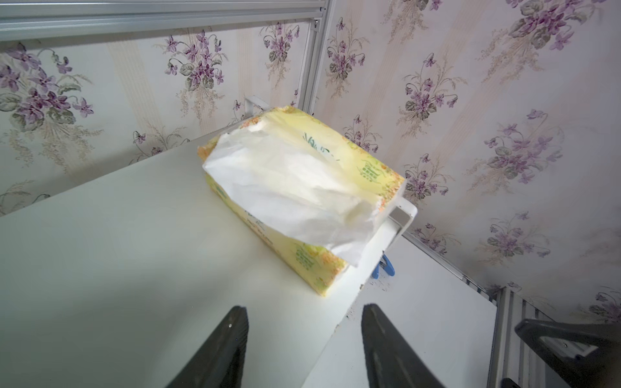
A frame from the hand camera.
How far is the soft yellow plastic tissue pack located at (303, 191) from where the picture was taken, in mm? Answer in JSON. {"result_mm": 129}
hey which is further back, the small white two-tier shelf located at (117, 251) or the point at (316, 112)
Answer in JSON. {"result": "point at (316, 112)"}
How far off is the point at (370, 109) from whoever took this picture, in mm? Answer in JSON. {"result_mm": 605}
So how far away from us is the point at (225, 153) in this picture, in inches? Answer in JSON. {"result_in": 5}
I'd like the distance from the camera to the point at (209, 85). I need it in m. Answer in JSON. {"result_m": 0.47}
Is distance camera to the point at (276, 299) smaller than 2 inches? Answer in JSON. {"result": false}
